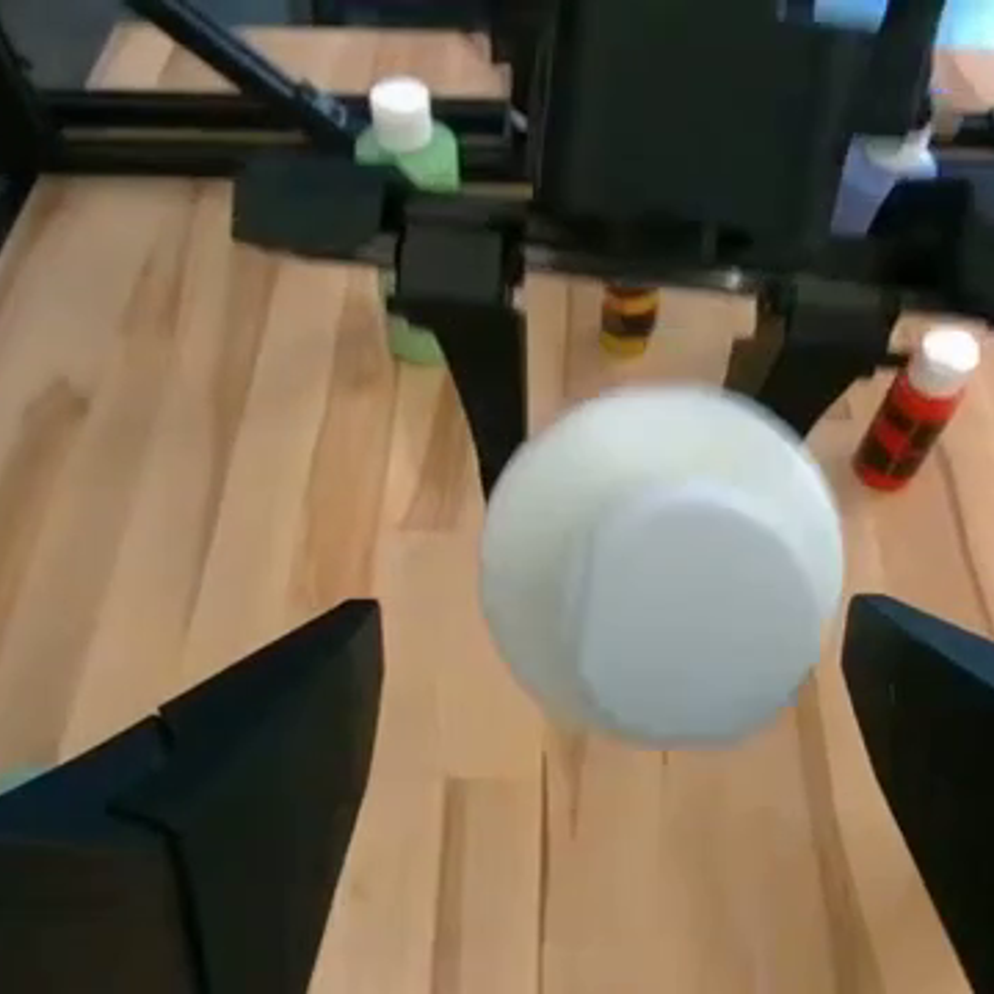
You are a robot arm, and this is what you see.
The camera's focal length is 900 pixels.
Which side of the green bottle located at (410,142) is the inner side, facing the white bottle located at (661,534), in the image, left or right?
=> right
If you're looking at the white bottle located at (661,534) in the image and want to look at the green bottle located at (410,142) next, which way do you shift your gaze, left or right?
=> left
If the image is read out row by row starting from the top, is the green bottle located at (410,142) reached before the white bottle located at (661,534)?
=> yes
